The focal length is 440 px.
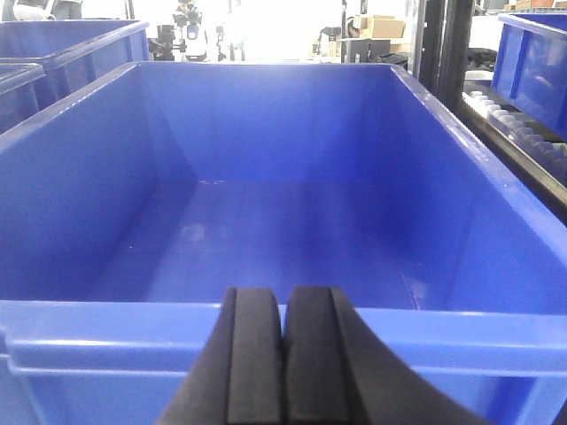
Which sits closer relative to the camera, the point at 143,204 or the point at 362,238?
the point at 362,238

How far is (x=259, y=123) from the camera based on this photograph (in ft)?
1.988

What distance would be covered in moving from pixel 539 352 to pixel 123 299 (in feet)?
1.172

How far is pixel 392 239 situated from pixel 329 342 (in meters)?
0.438

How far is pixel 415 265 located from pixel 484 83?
2.529 feet

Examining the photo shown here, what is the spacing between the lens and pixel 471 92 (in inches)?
39.97

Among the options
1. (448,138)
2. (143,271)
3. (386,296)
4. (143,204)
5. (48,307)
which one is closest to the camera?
(48,307)

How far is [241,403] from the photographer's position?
0.234ft

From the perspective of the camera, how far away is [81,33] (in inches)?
38.56

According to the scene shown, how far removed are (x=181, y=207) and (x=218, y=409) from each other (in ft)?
1.703

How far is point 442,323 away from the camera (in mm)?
168

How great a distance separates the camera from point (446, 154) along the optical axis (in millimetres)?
347

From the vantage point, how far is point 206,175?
2.095 feet

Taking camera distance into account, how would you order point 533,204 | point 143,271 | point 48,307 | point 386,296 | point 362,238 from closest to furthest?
1. point 48,307
2. point 533,204
3. point 386,296
4. point 143,271
5. point 362,238

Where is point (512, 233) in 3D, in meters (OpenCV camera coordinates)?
(0.129, 0.019, 0.245)

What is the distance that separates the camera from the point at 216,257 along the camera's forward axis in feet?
1.577

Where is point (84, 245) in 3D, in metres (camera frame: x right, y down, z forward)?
(-0.186, 0.045, 0.419)

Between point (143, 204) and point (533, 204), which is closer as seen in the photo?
point (533, 204)

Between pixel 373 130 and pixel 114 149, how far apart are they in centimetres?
33.7

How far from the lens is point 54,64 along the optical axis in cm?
61.7

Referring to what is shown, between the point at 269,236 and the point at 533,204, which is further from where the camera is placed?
the point at 269,236

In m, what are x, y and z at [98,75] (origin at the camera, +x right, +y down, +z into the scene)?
(-0.310, -0.211, 0.756)

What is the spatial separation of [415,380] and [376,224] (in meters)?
0.475
